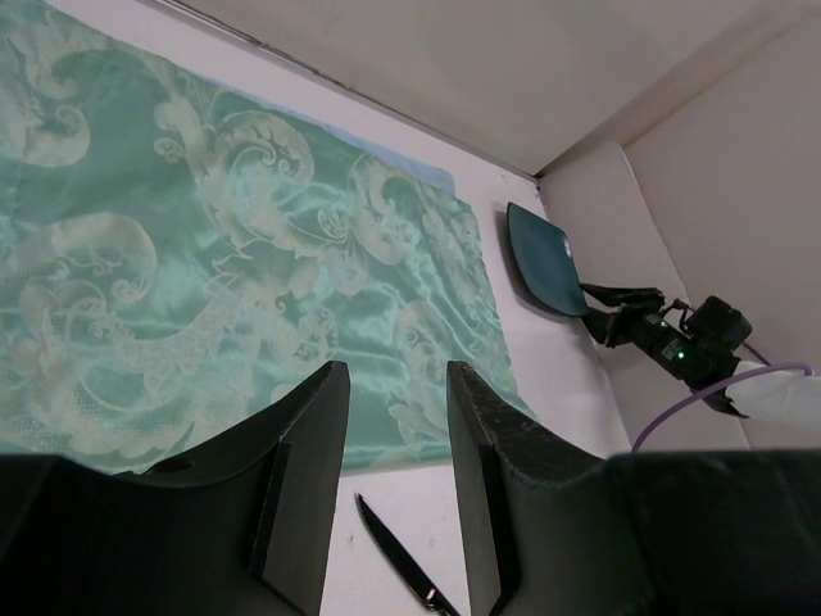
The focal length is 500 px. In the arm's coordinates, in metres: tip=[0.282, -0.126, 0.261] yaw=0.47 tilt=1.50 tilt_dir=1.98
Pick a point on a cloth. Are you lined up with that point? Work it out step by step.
Cloth: pixel (203, 247)
Where the gripper would land, going straight down: (141, 512)
Gap right in the image ≈ -0.012 m, after correcting for the viewing angle (in raw pixels, the point is right of the landing spot)
Gap up in the image ≈ 0.201 m
Image right, in the arm's axes = (cos(yaw), sin(yaw)) = (cos(0.47), sin(0.47)) = (0.892, 0.453)
Image up, in the arm's axes = (-sin(yaw), cos(yaw)) = (-0.453, 0.892)
Move = gap right × image right + gap up × image up = -0.012 × (0.892, 0.453) + 0.201 × (-0.453, 0.892) = (-0.102, 0.174) m
Target = tip + move = (0.282, -0.126) + (-0.102, 0.174) = (0.180, 0.048) m
Distance to move = √((-0.102)² + 0.174²) = 0.202 m
Lined up (within 0.02 m)? 0.202 ≥ 0.02, so no
